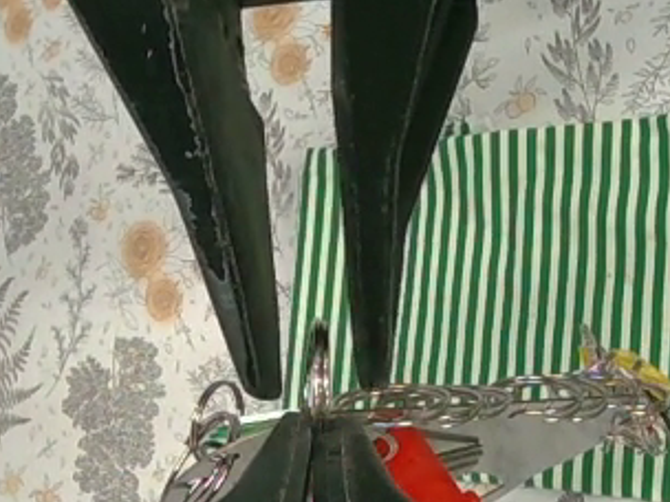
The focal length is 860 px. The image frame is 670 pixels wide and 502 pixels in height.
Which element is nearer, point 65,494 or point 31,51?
point 65,494

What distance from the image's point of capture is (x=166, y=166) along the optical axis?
12.9 cm

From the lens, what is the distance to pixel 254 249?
5.89 inches

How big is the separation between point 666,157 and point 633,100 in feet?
0.135

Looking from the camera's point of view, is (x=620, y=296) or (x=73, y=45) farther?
(x=73, y=45)

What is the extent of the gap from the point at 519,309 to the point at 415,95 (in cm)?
34.7

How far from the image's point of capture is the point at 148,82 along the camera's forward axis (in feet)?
0.404

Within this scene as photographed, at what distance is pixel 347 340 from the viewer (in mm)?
497

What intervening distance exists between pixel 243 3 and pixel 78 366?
1.556ft

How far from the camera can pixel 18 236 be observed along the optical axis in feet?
2.137

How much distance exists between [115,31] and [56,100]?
579mm

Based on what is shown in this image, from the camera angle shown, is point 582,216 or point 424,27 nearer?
point 424,27

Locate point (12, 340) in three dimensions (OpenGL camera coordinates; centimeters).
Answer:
(-24.1, -6.7, -63.4)

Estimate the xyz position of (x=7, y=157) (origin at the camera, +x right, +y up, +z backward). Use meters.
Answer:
(-0.256, 0.073, -0.674)

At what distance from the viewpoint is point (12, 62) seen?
27.27 inches

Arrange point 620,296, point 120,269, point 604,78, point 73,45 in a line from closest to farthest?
point 620,296 → point 604,78 → point 120,269 → point 73,45

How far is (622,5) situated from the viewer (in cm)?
47.6

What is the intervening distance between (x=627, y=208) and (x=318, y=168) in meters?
0.180

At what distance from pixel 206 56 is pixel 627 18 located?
0.394 m

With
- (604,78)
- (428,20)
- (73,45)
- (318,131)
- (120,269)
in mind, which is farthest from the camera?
(73,45)

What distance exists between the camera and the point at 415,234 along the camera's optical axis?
49.2cm

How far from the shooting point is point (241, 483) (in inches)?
4.11

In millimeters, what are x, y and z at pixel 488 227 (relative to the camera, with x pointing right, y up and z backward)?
(84, 12, -474)
